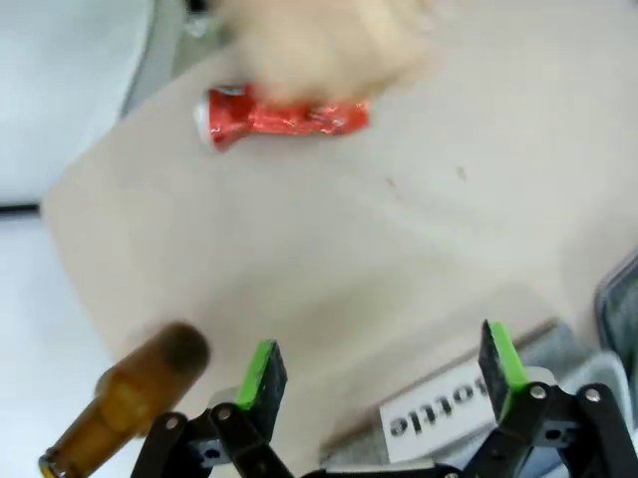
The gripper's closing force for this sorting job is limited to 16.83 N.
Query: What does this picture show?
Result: A robot gripper with green-tipped fingers is over a pale surface with a crushed red can, a brown glass bottle and a bin with a printed label, while a blurry hand reaches in at the top.
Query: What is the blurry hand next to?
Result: The crushed red can
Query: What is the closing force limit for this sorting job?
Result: The closing force limit is 16.83 N.
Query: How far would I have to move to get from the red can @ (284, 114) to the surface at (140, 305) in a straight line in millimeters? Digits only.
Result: 220
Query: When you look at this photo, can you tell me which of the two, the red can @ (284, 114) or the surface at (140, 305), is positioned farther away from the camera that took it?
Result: surface at (140, 305)
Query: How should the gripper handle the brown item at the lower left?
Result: Grip it gently but securely around its body, since it looks like glass and could break or roll.
